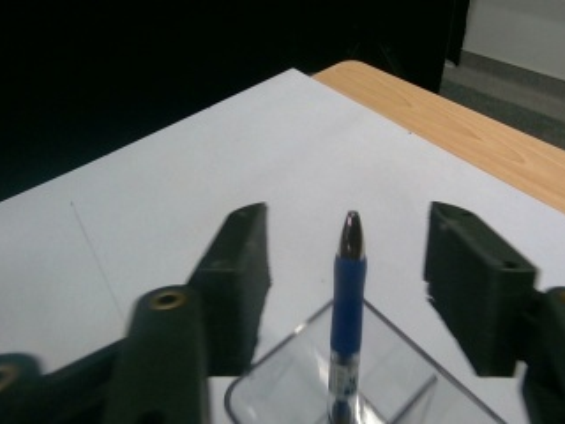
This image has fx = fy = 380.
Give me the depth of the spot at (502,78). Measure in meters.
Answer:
The camera is 1.509 m from the spot at (502,78).
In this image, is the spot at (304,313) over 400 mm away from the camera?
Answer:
no
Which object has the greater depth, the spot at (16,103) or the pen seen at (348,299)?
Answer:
It's the spot at (16,103).
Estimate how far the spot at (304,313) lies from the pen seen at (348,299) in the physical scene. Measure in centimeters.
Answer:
Estimated: 12.4 cm.
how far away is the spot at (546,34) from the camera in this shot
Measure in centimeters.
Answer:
About 130.1 cm from the camera.
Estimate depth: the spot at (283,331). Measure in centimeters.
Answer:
The depth is 24.9 cm.
